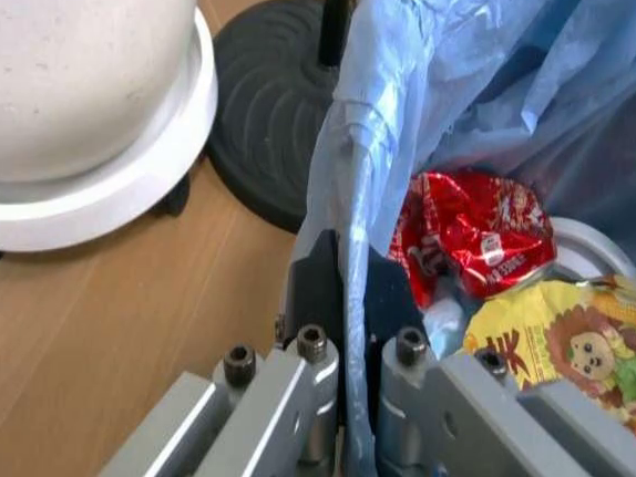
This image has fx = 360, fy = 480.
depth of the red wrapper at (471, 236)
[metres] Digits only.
0.202
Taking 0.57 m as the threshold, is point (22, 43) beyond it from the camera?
Nope
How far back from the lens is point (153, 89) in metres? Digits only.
0.361
